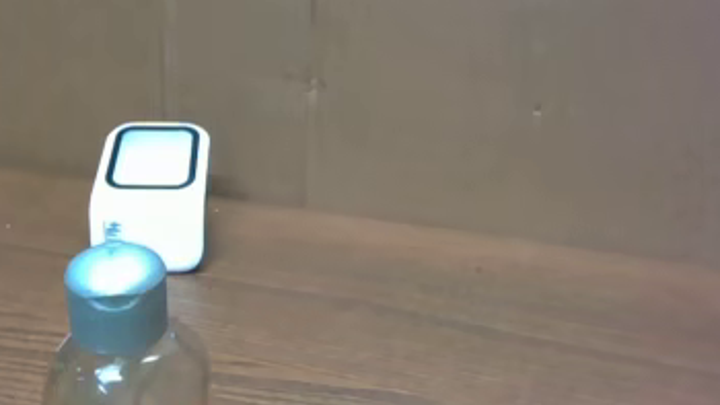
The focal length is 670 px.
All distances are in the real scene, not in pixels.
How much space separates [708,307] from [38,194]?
596 millimetres

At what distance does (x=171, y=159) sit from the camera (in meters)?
0.534

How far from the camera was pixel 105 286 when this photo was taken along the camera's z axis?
0.645ft

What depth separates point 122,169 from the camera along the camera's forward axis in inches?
20.39

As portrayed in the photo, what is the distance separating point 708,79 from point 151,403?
0.508m

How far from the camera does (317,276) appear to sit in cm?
53.4

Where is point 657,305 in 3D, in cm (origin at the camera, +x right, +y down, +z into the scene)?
(21.8, 7.8, 54.3)

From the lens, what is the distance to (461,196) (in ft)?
2.068

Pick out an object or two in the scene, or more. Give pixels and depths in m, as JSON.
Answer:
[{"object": "cardboard wall", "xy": [515, 48], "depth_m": 0.576}]

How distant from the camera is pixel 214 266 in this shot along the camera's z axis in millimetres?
532

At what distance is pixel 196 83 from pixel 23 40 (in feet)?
0.660

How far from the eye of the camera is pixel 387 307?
50.0cm

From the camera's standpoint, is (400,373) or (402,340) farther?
(402,340)

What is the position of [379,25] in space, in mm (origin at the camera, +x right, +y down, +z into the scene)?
(13, -151, 588)

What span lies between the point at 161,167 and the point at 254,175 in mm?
147

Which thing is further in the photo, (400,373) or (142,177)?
(142,177)

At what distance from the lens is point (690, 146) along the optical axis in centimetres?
58.3

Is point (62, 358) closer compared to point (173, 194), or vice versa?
point (62, 358)
